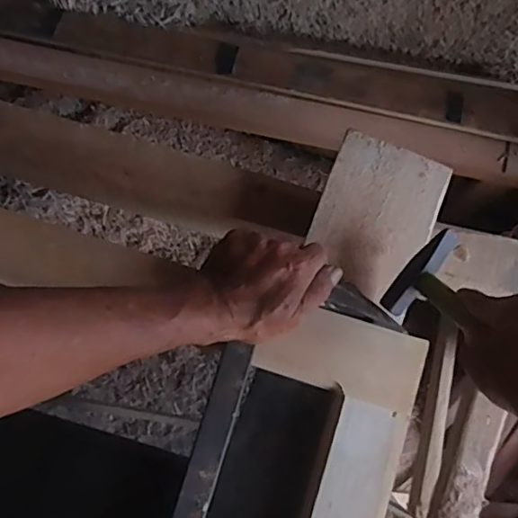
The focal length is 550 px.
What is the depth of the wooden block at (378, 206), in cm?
56.0
